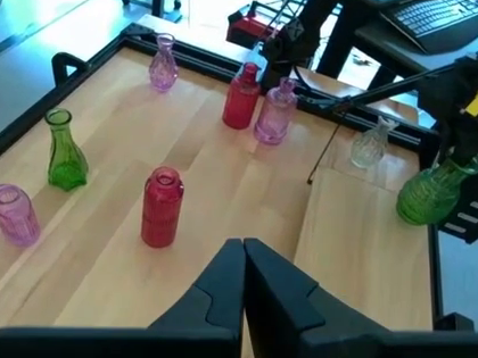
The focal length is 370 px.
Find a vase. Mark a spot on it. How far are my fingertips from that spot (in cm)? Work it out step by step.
Where the fingertips would meet: at (239, 253), depth ≈ 11.0 cm
Vase: at (428, 194), depth ≈ 53.3 cm
Ahead = object depth − fingertip depth = 53.3 − 11.0 = 42.3 cm
Right of the fingertips ≈ 31.5 cm
Down from the fingertips ≈ -1.0 cm
Total distance = √(ahead² + right² + down²) = √(42.3² + 31.5² + (-1.0)²) = 52.7 cm
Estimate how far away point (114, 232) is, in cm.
55.1
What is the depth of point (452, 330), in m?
0.485
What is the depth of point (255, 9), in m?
2.112
